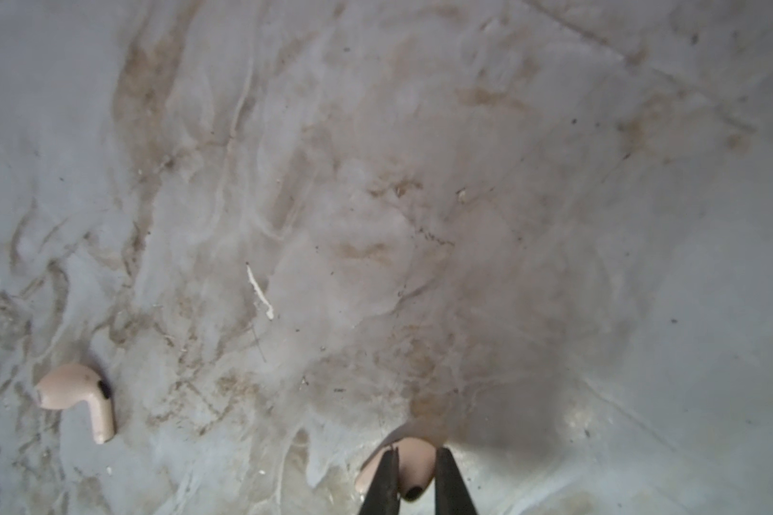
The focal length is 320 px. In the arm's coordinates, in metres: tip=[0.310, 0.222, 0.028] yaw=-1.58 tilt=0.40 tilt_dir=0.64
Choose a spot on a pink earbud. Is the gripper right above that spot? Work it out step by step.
Pink earbud: at (415, 466)
Spot straight below the gripper: (418, 454)
Gap right in the image ≈ -0.001 m
Gap up in the image ≈ -0.003 m
Image right, in the arm's axes = (cos(yaw), sin(yaw)) = (cos(-1.58), sin(-1.58)) = (-0.009, -1.000)
Image up, in the arm's axes = (-sin(yaw), cos(yaw)) = (1.000, -0.009)
Move = gap right × image right + gap up × image up = -0.001 × (-0.009, -1.000) + (-0.003) × (1.000, -0.009) = (-0.003, 0.001) m
New position = tip + move = (0.310, 0.222) + (-0.003, 0.001) = (0.307, 0.223) m
Length of the move = √((-0.003)² + 0.001²) = 0.003 m
Lined up (within 0.02 m)? 0.003 < 0.02, so yes
